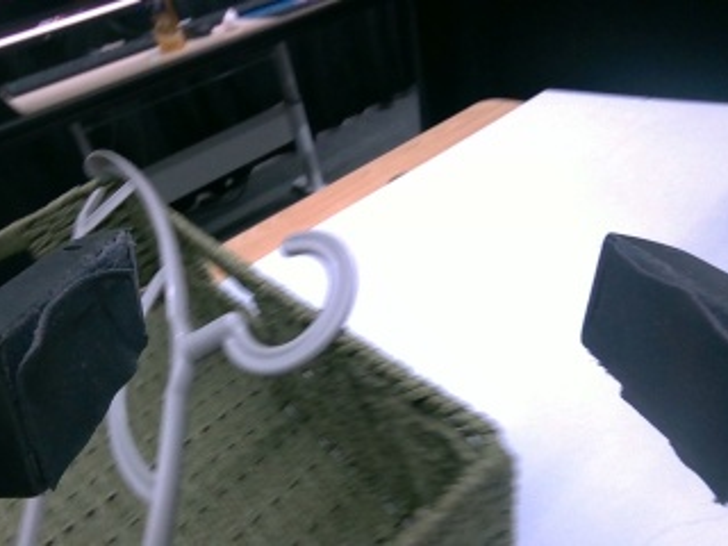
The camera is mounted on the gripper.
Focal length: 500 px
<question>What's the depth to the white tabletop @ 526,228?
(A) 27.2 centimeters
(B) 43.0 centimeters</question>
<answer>B</answer>
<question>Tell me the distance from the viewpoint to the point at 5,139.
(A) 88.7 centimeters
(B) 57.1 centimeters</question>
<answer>A</answer>
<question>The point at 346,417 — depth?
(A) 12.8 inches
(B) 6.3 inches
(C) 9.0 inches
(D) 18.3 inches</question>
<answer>C</answer>
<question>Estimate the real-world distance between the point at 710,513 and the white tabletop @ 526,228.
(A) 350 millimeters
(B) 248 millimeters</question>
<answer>B</answer>
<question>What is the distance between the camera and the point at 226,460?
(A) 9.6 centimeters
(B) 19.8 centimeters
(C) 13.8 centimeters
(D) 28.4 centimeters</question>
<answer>D</answer>
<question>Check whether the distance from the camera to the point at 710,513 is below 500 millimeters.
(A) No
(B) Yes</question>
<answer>B</answer>
